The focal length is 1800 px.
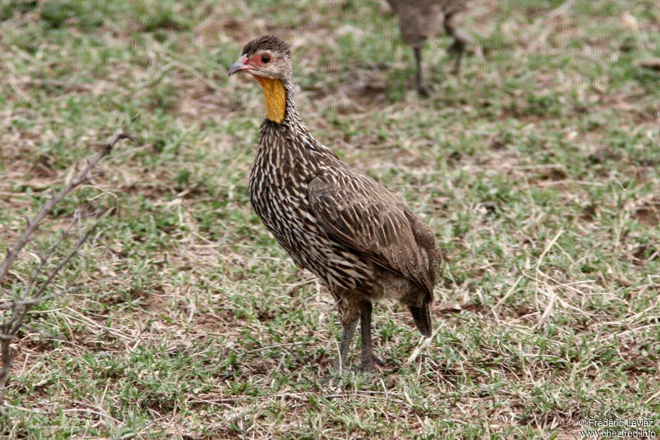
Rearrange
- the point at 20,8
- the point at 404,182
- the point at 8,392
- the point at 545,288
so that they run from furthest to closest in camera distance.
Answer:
1. the point at 20,8
2. the point at 404,182
3. the point at 545,288
4. the point at 8,392

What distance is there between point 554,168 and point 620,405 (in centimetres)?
491

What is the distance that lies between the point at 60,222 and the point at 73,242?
46cm

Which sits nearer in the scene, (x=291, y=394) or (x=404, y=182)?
(x=291, y=394)

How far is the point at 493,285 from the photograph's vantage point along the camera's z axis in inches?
421

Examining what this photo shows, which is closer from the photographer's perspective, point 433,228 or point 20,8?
point 433,228

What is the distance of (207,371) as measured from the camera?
9016 millimetres

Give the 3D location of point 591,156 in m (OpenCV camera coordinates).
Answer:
(1.96, -0.48, 13.52)

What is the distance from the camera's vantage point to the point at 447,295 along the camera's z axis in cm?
1062

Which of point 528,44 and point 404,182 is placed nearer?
point 404,182

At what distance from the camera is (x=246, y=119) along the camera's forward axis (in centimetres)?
1429

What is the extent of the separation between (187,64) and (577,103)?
3426 millimetres

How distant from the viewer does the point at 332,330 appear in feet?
32.4

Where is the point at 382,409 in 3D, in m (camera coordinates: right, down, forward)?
(0.25, 0.90, 8.56)

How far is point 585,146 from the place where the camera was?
1380 centimetres

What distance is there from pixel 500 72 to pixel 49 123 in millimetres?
4481

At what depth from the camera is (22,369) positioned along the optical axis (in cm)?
887

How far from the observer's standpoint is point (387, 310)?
10484 millimetres

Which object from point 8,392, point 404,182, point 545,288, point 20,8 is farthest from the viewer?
point 20,8

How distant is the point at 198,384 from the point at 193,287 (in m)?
1.79

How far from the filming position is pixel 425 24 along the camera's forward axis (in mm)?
15125

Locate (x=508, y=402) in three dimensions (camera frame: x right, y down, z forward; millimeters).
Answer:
(865, 882, 8727)

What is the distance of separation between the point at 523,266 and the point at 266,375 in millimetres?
2500
